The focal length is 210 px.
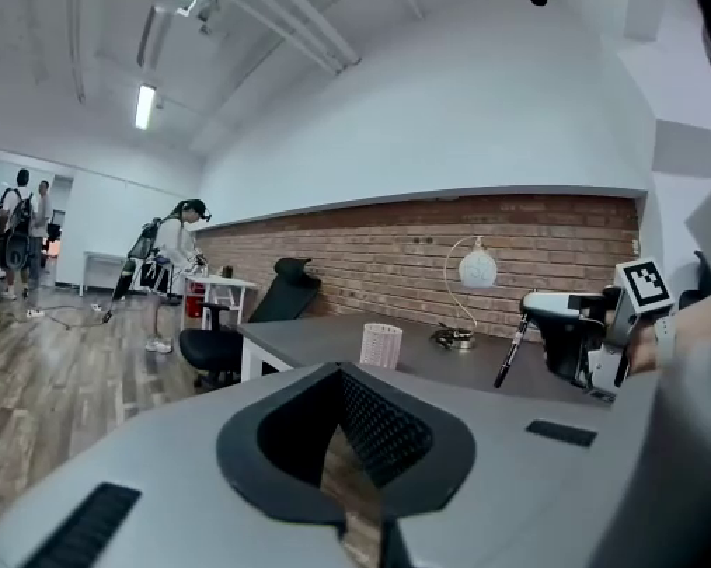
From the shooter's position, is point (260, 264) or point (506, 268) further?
point (260, 264)

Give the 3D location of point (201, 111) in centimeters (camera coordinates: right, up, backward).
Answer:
(-235.3, 260.9, -209.6)

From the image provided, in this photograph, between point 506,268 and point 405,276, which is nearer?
point 506,268

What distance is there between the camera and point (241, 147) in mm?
2342

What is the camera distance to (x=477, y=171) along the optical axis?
2.815ft

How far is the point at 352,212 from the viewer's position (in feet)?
4.668

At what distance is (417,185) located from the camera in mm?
1029

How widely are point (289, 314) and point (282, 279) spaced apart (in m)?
0.386

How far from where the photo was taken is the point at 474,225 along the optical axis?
99.9cm

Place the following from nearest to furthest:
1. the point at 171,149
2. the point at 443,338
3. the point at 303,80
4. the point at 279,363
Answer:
the point at 279,363
the point at 443,338
the point at 303,80
the point at 171,149

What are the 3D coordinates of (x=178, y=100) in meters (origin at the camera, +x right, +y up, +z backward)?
(-2.576, 2.643, -1.768)

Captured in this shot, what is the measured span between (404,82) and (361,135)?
1.610 feet

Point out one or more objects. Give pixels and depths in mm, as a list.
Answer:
- marker [511,354]: 250 mm
- pen holder [379,347]: 453 mm

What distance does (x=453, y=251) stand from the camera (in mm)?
1062

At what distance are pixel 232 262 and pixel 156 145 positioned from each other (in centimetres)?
339.9

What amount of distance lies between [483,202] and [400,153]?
0.536 m

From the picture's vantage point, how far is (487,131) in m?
0.807

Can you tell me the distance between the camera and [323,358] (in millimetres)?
523
